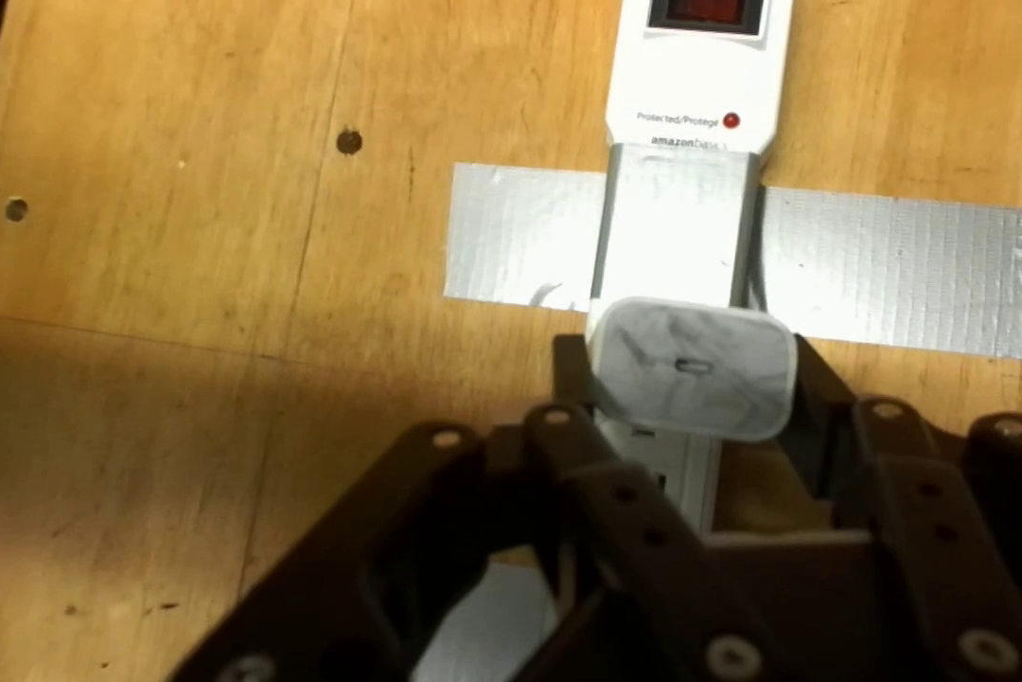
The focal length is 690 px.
[INFO] longest extent of the boxy white charger @ (692, 391): 4.5 centimetres.
[INFO] grip width for the boxy white charger @ (692, 391): 2.8 centimetres.
